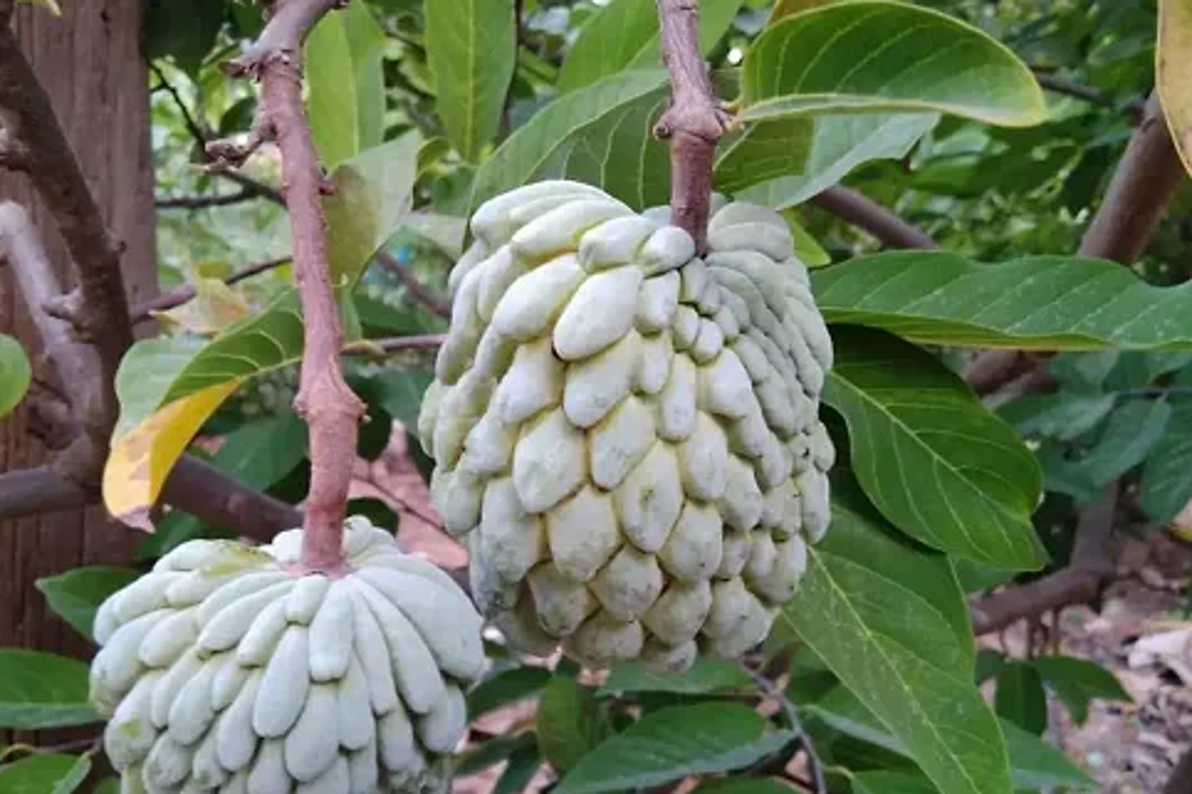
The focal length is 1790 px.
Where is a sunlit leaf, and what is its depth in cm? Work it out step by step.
Position in the image: (886, 68)
Edge pixels: (745, 58), (1034, 80)
Apparent span = √((1034 − 745)² + (80 − 58)²) = 290 px
Real span ≈ 5.6 cm
Depth = focal length × real span / apparent span = 1790 × 5.6 / 290 = 34.6 cm
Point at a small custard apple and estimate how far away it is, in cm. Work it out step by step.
Position in the image: (629, 424)
Edge pixels: (599, 191), (659, 666)
Apparent span = √((659 − 599)² + (666 − 191)²) = 479 px
Real span ≈ 9.5 cm
Depth = focal length × real span / apparent span = 1790 × 9.5 / 479 = 35.5 cm
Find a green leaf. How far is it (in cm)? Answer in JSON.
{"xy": [908, 664], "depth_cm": 41.9}
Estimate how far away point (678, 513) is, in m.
0.354
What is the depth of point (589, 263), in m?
0.353
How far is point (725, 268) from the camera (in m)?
0.370
